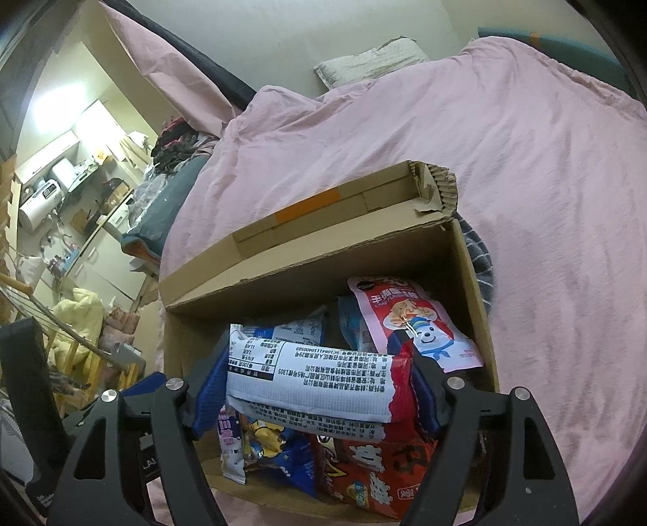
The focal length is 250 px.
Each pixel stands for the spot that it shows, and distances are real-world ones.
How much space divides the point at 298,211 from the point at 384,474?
31.9 centimetres

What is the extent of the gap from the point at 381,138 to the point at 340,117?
0.303 m

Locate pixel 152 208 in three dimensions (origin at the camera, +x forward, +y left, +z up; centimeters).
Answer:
(50.3, 39.3, 14.9)

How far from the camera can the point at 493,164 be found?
290 mm

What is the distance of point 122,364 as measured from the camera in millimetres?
1148

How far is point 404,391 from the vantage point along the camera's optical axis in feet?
0.241

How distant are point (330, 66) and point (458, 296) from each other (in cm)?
142.9

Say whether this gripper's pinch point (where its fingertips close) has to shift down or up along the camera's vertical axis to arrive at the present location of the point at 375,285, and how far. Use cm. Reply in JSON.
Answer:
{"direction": "up", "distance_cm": 2.4}

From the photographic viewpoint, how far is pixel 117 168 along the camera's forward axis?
2.084 m

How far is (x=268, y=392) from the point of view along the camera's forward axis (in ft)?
0.273

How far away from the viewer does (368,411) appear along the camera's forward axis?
7.3 centimetres

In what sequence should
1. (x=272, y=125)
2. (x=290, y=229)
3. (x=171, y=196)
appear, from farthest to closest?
(x=272, y=125), (x=171, y=196), (x=290, y=229)

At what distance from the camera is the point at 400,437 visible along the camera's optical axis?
0.071 meters

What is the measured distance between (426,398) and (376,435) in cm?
2.4

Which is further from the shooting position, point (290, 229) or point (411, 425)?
point (290, 229)

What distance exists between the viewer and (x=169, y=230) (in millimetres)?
511

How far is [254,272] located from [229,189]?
0.479 m

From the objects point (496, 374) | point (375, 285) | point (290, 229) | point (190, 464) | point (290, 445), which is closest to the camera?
point (190, 464)

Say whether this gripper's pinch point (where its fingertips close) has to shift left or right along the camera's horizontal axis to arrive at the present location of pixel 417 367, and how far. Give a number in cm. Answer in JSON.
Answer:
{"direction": "right", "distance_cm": 3.6}

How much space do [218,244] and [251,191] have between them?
0.288m

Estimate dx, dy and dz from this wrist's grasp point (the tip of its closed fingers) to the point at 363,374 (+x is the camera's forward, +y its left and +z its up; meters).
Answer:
(-0.050, -0.016, 0.000)

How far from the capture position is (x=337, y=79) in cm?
103.4

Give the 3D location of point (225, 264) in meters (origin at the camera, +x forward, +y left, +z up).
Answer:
(0.352, 0.129, 0.008)

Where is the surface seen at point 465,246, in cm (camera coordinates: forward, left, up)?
(12.4, -8.7, 1.3)

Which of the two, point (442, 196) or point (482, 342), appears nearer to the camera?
point (482, 342)

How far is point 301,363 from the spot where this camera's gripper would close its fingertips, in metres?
0.043

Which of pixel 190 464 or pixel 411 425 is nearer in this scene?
pixel 190 464
